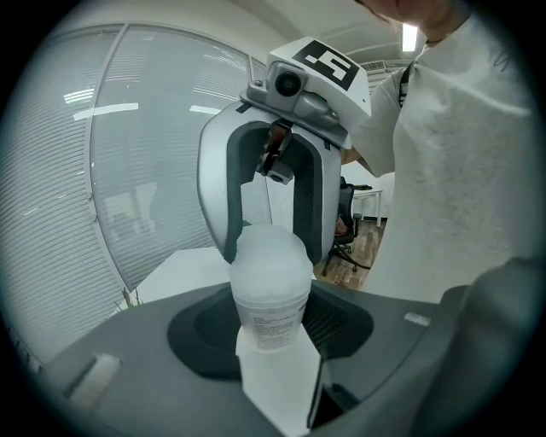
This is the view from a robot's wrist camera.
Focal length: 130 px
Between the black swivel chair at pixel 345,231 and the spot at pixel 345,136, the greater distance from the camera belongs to the black swivel chair at pixel 345,231.
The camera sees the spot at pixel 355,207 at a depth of 284.3 cm.
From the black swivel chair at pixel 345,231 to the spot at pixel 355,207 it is 203.0 cm.
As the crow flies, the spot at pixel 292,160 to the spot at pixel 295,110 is 4.8 cm.
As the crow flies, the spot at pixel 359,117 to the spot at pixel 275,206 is 102.6 cm.
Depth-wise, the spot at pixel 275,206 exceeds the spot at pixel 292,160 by 99.8 cm.
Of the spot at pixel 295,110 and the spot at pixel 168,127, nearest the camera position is the spot at pixel 295,110.
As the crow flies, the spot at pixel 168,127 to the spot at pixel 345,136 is 78.6 cm.
